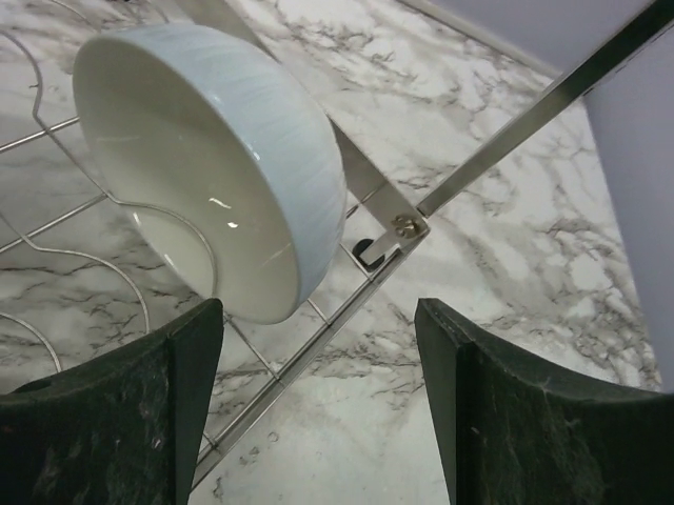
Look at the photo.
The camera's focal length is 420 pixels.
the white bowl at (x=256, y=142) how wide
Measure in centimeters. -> 10 cm
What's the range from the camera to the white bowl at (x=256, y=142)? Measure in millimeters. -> 113 mm
